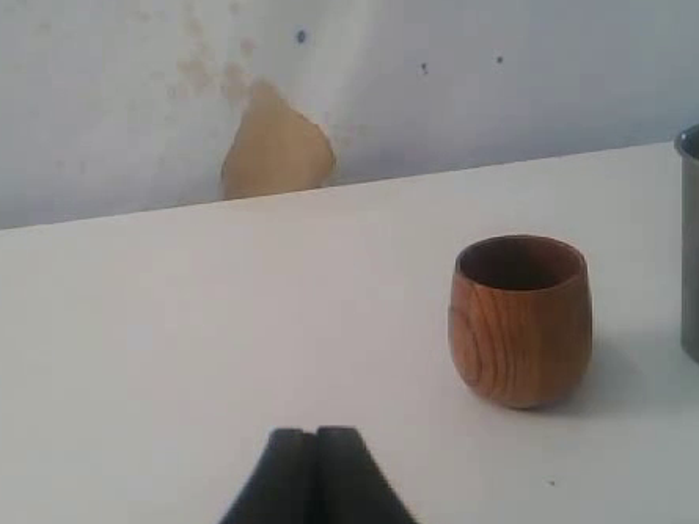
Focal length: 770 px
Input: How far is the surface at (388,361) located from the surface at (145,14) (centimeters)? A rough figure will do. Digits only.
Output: 40
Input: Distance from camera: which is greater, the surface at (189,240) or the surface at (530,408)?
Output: surface at (189,240)
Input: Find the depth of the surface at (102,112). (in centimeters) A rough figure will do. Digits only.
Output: 72
